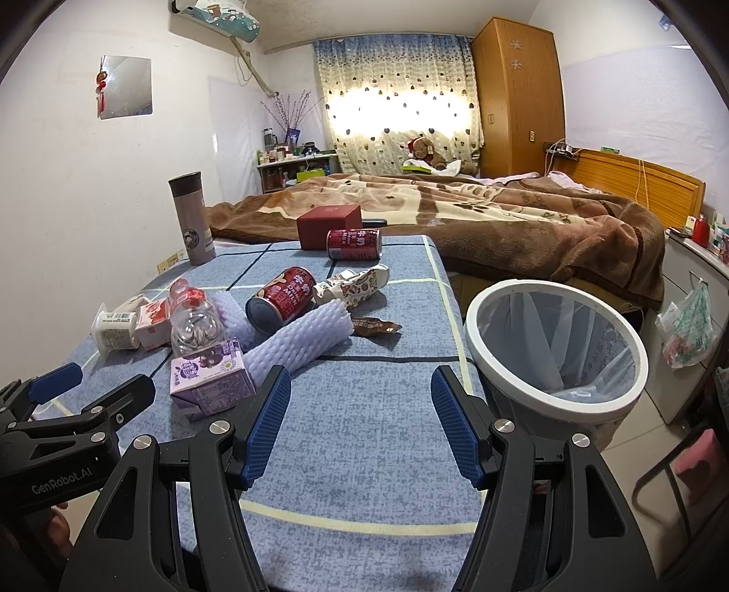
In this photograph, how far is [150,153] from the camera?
1029 millimetres

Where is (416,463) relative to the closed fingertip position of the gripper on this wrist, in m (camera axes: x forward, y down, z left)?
(0.031, 0.069, -0.037)

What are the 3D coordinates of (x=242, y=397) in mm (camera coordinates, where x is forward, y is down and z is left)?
(207, 77, 95)

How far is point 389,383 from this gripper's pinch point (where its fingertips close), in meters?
0.104

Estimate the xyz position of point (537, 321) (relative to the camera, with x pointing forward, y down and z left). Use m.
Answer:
(0.351, 0.028, -0.263)

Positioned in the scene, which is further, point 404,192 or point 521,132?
point 521,132

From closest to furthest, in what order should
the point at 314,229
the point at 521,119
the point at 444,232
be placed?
the point at 314,229 < the point at 444,232 < the point at 521,119

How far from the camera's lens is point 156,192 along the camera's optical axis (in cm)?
114.0

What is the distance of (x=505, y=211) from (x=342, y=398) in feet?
3.145

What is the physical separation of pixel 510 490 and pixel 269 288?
28.1cm

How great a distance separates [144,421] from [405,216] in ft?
2.924

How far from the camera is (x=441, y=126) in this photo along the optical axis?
222.8 centimetres

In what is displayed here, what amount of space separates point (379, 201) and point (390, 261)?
69.0 centimetres

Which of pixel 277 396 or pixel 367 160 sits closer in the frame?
pixel 277 396

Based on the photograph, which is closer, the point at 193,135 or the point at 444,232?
the point at 444,232

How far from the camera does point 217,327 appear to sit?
0.246 metres

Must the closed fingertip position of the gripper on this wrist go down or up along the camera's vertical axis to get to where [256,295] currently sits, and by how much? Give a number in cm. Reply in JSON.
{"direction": "up", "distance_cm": 4.4}

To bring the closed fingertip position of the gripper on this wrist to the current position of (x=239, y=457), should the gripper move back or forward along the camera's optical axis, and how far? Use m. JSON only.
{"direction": "back", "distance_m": 0.063}

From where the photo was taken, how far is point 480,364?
0.233m

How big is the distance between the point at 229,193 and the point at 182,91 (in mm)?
906

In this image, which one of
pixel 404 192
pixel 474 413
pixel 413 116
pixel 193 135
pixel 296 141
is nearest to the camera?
pixel 474 413

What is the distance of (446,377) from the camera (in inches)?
4.01

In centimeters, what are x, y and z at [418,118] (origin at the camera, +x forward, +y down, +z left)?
(222.9, -176.4, -57.5)

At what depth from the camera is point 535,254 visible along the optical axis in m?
0.649

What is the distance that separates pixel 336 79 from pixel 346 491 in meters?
2.955

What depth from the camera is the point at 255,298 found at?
28.1 cm

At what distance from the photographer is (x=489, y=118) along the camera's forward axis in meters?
1.868
